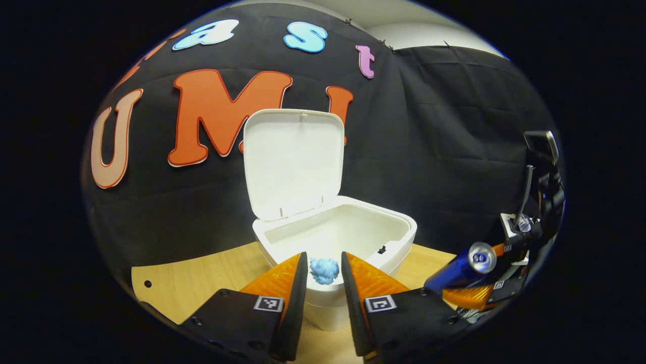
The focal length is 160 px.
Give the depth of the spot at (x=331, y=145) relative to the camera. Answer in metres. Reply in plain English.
That's 0.285 m.

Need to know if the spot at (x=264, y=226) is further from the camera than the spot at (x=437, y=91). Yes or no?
no

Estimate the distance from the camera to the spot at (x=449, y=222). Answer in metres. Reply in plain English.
Maybe 0.739 m.

